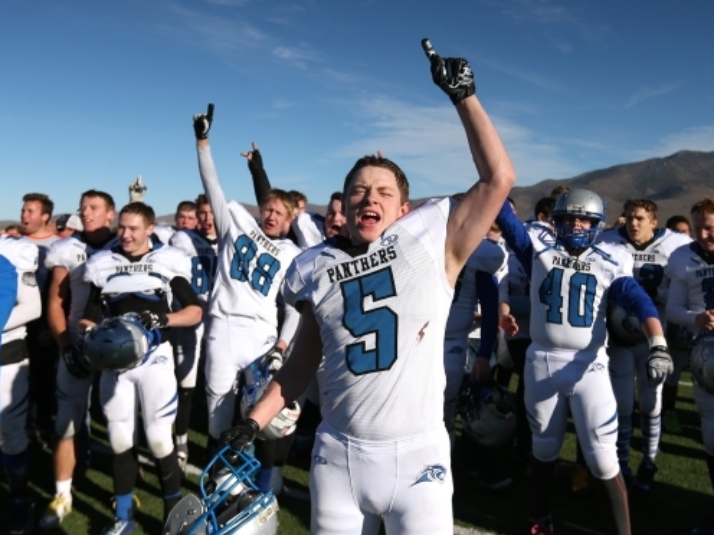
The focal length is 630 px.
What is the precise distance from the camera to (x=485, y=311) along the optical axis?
4.73m

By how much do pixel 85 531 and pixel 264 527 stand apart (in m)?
3.06

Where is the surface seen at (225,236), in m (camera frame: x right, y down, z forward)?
(-1.08, -0.25, 5.23)

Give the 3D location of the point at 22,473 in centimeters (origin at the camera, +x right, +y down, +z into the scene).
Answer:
(-244, 151, 467)

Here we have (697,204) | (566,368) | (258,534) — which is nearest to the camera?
(258,534)

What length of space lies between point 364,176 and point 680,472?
16.2 ft

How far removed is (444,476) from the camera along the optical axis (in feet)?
7.89

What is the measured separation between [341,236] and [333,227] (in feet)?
11.4

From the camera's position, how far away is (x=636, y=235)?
6.16 m

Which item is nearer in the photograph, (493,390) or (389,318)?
(389,318)

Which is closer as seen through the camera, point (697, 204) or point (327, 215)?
point (697, 204)

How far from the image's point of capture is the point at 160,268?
15.6 feet

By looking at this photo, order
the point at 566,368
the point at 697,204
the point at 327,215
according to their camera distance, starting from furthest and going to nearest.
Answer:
the point at 327,215
the point at 697,204
the point at 566,368

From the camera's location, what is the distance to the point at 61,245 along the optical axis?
5.11 metres

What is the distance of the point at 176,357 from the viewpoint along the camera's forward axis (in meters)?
6.37

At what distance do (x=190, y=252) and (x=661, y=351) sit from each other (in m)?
4.88

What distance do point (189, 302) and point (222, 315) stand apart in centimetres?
46

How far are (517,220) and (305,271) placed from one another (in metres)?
2.12

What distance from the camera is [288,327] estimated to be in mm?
5250

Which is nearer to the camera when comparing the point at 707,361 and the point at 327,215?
the point at 707,361

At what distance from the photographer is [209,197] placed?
520 cm

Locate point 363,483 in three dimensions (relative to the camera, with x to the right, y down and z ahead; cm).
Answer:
(2, 82, 239)

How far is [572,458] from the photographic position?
239 inches
